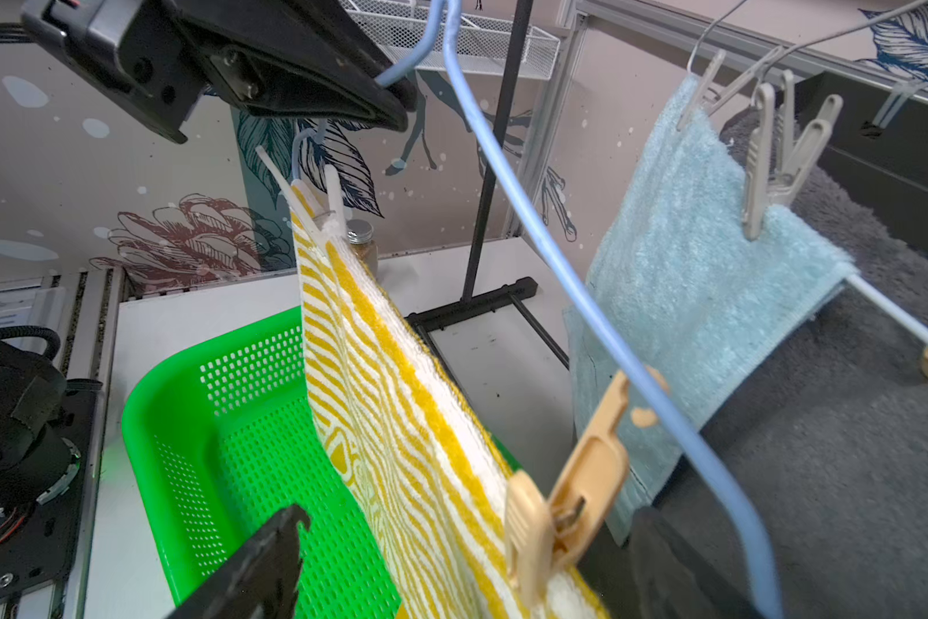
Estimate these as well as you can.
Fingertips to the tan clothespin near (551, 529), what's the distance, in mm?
That's about 22 mm.
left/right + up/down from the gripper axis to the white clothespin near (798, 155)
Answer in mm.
Move 168 mm to the right and 63 mm up.
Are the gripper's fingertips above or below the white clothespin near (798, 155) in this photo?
In the photo, the gripper's fingertips are below the white clothespin near (798, 155).
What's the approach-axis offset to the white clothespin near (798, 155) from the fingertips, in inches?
Approx. 6 in.
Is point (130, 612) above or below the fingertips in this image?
Point (130, 612) appears below the fingertips in the image.
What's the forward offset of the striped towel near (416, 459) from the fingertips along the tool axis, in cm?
Something like 6 cm.
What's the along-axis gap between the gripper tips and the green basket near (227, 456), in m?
Roughly 0.25 m.
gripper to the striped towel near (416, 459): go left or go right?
Left for the striped towel near (416, 459).
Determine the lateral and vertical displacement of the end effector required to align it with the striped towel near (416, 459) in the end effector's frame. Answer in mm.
To line the gripper up with the striped towel near (416, 459) in its own frame, it should move 22 mm to the left and 43 mm down.
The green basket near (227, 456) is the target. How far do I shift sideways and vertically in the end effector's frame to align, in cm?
The in-plane displacement from the gripper axis to the green basket near (227, 456) amounts to 27 cm to the left and 24 cm down.
